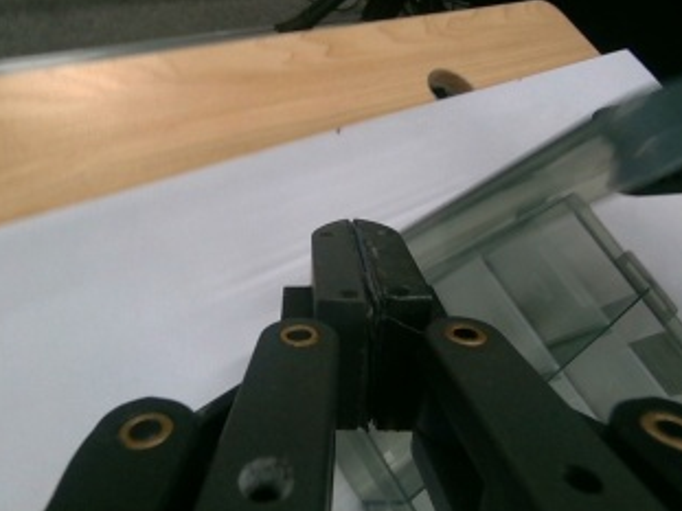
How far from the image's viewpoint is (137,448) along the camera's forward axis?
0.177ft

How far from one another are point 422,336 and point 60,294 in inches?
6.54

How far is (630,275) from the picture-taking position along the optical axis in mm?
276

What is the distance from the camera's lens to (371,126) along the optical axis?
0.304 meters

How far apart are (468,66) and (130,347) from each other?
1.197 ft

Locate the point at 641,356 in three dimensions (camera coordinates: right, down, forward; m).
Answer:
(0.156, 0.053, 0.261)

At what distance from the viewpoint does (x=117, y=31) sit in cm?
116.8

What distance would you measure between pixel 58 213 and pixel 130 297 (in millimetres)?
50

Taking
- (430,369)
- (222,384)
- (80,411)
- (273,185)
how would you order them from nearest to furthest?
(430,369), (80,411), (222,384), (273,185)

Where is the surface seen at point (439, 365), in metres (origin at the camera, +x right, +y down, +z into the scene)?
(0.014, 0.016, 0.070)

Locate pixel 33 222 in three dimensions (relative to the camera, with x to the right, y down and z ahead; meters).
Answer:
(-0.132, -0.014, 0.193)

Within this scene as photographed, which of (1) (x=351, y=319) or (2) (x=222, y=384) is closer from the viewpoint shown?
(1) (x=351, y=319)

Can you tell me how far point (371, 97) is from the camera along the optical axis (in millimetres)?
351

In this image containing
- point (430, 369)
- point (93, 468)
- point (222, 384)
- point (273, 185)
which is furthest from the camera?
point (273, 185)

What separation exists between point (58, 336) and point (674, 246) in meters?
0.411

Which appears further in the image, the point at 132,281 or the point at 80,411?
the point at 132,281

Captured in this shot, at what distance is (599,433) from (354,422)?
37 millimetres

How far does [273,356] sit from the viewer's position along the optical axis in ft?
0.229

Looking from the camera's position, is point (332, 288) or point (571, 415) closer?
point (571, 415)

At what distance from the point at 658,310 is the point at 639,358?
3.1 cm

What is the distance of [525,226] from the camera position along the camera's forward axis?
0.862 ft

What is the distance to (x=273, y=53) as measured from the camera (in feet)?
1.084

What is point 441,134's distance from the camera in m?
0.328
